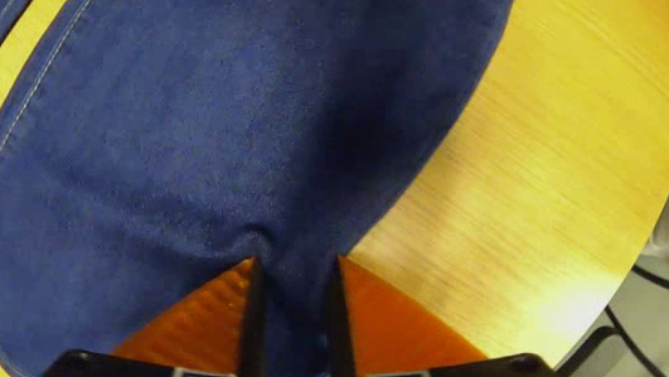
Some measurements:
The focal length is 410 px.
Operator: Tell me how far into the scene the yellow wooden table at column 582, row 61 sits, measured from the camera. No need to be exact.
Robot: ~13 cm
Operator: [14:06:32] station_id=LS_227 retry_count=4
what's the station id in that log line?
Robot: the station id is LS_227.
Operator: Tell me if pixel column 532, row 130 is nearer to the camera than 30 cm.
Robot: yes
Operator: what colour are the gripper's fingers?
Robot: orange and black
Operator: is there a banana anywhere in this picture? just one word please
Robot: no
Operator: Let me know the depth of pixel column 27, row 237. No need to be exact.
Robot: ~13 cm
Operator: Report the depth value at pixel column 617, row 61. No need to be exact.
Robot: ~13 cm
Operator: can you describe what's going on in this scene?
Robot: a gripper with two fingers is reaching down over a piece of dark blue denim-like fabric with some pale stitching. the fabric is lying on a wooden surface with a curved edge, and there are some dark cables off to the right. the fabric has a small fold near the fingertips.
